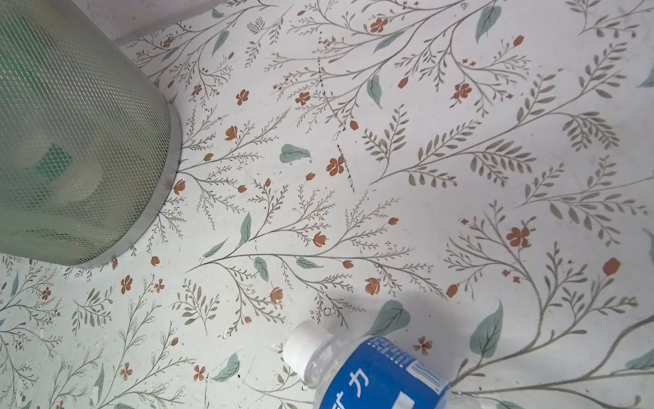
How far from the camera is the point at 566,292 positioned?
0.21 m

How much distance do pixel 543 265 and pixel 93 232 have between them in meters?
0.37

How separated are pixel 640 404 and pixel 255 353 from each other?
233mm

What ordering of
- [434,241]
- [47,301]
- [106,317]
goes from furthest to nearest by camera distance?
[47,301] → [106,317] → [434,241]

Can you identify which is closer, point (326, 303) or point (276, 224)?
point (326, 303)

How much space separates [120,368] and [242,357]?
0.13 metres

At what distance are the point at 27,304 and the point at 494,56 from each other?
0.54 metres

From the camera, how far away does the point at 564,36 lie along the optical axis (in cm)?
27.6

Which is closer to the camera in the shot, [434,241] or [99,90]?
[434,241]

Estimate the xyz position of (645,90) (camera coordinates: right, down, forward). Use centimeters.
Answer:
(19.8, -6.4, 24.2)

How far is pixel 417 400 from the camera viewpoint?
16.7 centimetres

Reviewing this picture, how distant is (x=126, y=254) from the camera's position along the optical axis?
0.36 m

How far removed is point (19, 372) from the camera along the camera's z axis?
1.179 feet

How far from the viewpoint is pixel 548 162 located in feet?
0.81

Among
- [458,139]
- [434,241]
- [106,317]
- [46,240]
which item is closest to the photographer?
[434,241]

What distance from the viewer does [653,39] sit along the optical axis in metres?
0.25

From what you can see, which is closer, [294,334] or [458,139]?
[294,334]

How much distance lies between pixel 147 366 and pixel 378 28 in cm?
35.3

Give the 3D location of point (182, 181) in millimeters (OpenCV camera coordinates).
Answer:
(-152, -21, 372)

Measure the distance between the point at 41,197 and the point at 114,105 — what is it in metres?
0.10

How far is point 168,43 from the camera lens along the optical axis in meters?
0.48

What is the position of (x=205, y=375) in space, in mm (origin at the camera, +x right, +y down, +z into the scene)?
(-100, 130, 277)

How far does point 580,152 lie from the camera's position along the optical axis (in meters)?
0.24
